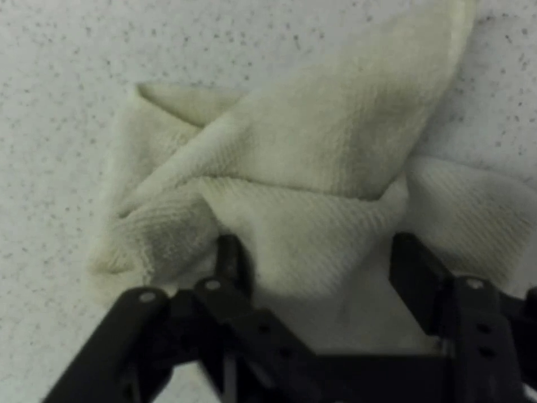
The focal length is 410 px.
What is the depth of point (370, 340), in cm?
17.5
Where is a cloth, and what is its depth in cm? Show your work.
Position in the image: (276, 165)
Edges: (88, 271), (462, 166)
Span in pixels = sqrt((462 - 88)**2 + (271 - 166)**2) = 388 px
Physical span ~ 15.1 cm
Distance = focal length * physical span / span in pixels = 410 * 15.1 / 388 = 16.0 cm
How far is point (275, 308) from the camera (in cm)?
15.2
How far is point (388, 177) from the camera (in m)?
0.154
